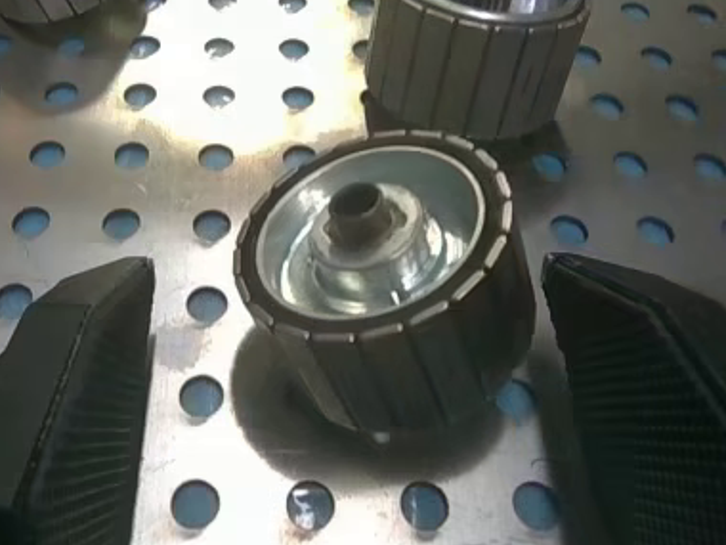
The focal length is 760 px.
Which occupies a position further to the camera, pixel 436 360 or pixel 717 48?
pixel 717 48

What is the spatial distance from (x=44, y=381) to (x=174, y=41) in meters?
0.093

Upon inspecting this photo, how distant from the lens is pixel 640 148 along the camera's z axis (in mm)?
142

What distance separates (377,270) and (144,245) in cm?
4.5

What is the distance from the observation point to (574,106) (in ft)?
0.480

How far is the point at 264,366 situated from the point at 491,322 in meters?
0.035

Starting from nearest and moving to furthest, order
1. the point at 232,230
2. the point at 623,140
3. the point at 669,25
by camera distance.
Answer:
the point at 232,230 → the point at 623,140 → the point at 669,25

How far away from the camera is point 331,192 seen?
103mm

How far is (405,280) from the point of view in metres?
0.091

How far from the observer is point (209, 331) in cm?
11.0

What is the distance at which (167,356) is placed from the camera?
0.351ft

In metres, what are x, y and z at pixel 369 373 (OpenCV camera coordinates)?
(0.000, 0.011, 0.087)

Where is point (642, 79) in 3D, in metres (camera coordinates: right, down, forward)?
(0.055, -0.038, 0.152)

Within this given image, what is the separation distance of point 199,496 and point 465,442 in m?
0.036

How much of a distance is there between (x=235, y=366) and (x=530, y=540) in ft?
0.146

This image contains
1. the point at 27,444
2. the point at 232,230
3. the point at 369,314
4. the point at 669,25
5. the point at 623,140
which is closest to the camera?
the point at 27,444

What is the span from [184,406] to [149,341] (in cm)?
1.2

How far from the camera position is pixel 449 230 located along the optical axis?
0.312 feet

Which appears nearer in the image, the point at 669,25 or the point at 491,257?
the point at 491,257

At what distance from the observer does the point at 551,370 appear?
0.113 m

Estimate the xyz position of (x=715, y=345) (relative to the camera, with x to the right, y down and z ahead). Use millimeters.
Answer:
(34, 7, 79)

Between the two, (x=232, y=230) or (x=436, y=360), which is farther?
(x=232, y=230)

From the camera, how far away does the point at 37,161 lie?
0.410 feet
